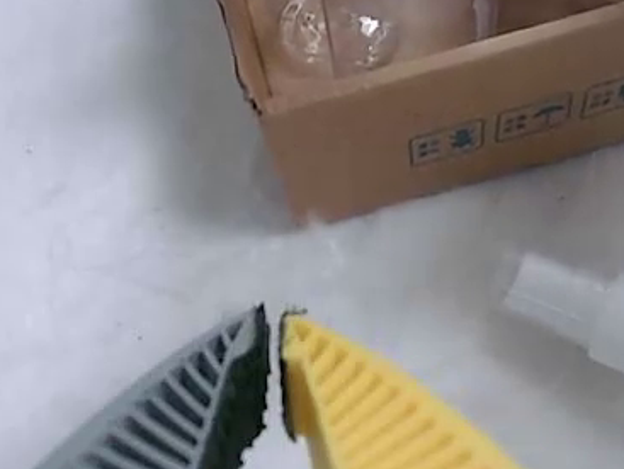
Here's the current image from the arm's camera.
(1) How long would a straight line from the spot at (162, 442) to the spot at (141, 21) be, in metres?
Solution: 0.273 metres
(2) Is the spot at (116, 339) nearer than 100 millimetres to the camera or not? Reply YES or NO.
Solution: NO
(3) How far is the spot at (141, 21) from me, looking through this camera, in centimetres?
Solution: 33.9 centimetres
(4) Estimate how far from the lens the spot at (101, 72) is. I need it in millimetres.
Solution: 328 millimetres
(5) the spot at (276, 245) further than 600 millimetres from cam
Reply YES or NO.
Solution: NO
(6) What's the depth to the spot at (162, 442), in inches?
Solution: 4.0 inches
